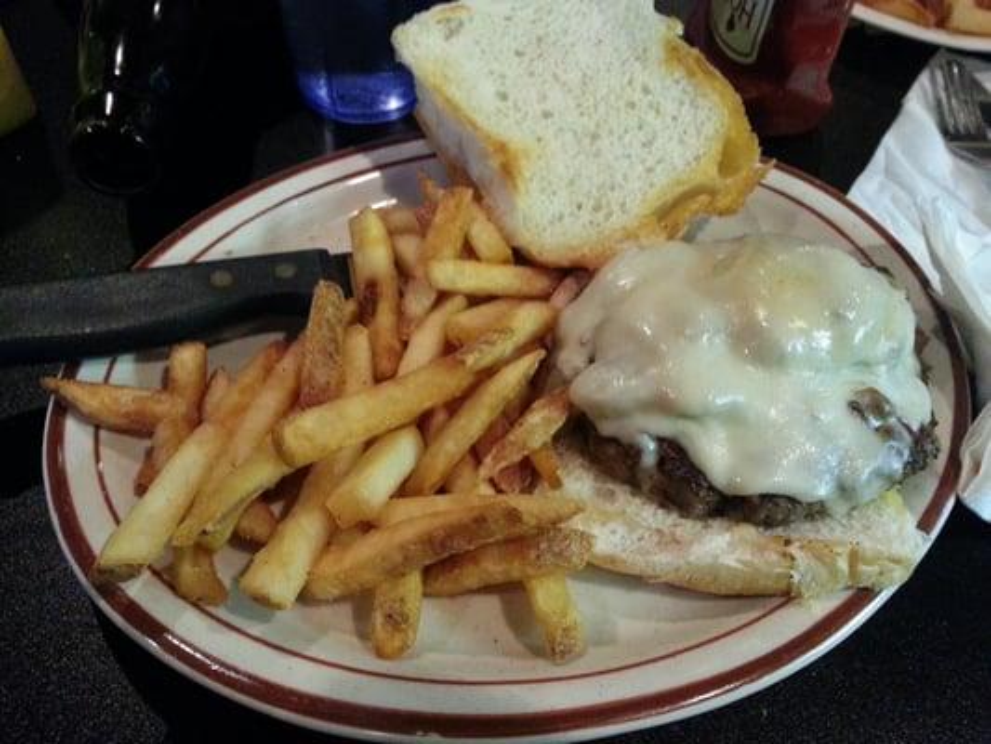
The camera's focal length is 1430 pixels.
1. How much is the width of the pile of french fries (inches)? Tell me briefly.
Edge to edge, the pile of french fries spans 6.2 in.
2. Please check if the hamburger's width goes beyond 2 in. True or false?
True
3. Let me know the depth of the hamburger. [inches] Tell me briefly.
Relative to the camera, the hamburger sits at a depth of 17.6 in.
